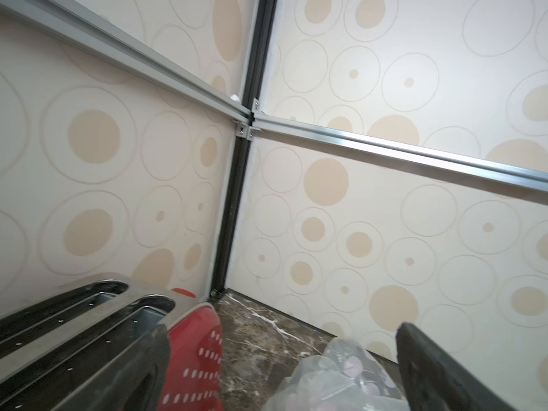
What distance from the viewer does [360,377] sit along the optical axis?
1.157ft

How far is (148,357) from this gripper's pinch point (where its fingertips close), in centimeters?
4.9

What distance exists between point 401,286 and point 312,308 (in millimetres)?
218

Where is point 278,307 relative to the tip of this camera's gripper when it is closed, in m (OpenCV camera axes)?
(0.009, 0.204, 0.520)

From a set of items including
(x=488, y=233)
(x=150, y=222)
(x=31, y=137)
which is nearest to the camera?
(x=31, y=137)

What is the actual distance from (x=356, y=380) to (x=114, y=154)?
451mm

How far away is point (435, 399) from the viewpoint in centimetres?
7.5

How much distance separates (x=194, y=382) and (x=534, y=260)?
0.619 m

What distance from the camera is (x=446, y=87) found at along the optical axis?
0.435 m

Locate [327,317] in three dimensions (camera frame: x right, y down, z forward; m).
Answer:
(0.136, 0.264, 0.575)

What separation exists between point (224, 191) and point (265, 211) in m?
0.114

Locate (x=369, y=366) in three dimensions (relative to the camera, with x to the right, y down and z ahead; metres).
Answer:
(0.158, 0.250, 0.376)

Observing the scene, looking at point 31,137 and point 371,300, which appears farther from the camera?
point 371,300

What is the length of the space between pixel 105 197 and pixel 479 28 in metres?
0.673

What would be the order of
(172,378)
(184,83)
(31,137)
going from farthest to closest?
(184,83)
(31,137)
(172,378)

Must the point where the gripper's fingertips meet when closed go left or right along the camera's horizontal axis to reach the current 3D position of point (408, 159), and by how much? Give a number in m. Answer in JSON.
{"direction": "right", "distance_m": 0.261}

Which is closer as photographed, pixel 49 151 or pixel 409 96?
pixel 49 151

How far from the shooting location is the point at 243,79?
521 millimetres

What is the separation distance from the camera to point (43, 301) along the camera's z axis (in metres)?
0.215

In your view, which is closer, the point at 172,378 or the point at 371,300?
the point at 172,378

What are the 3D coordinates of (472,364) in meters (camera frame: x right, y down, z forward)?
(0.430, 0.322, 0.483)

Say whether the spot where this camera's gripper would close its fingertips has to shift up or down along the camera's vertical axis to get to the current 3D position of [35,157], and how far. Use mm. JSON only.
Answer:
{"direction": "up", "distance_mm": 93}

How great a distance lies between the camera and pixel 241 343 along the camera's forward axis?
0.462 m

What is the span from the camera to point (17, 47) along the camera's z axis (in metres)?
0.198

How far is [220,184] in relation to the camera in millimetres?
558

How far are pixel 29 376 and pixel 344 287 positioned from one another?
0.524 m

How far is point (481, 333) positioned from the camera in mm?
472
